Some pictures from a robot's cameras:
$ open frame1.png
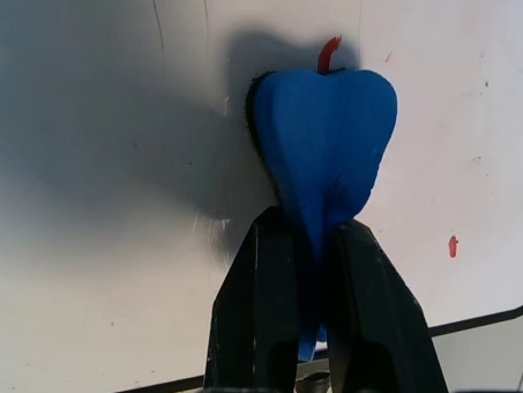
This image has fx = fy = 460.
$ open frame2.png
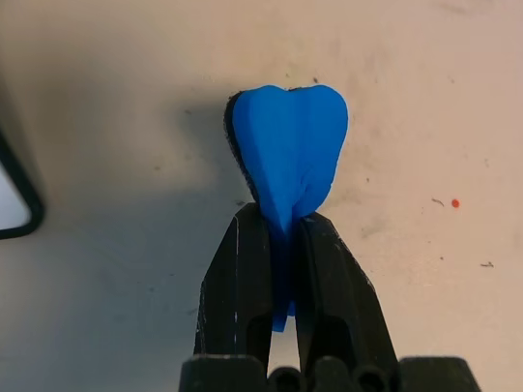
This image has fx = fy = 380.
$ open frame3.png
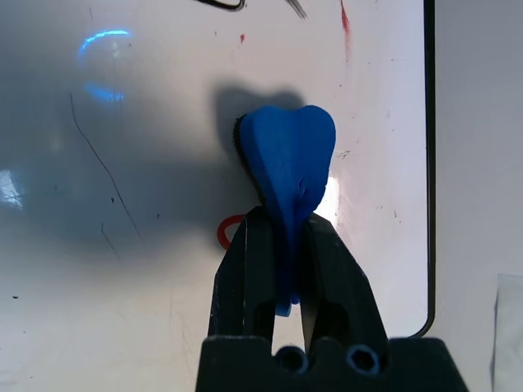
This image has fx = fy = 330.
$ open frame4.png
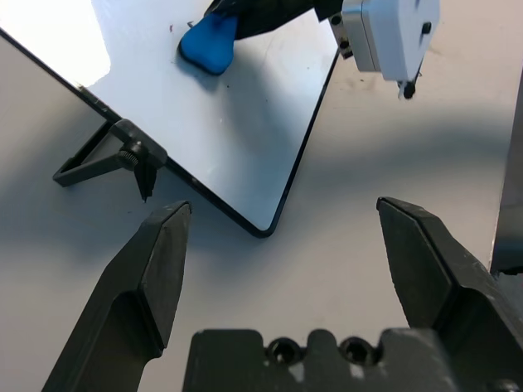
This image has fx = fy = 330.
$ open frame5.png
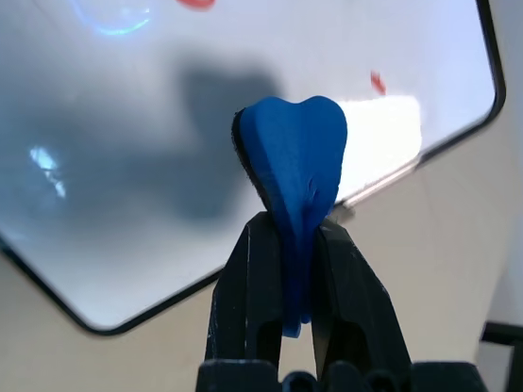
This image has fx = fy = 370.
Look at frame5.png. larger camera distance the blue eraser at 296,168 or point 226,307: the blue eraser at 296,168
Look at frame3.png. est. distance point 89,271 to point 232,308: 0.071m
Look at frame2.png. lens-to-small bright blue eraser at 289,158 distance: 0.110m
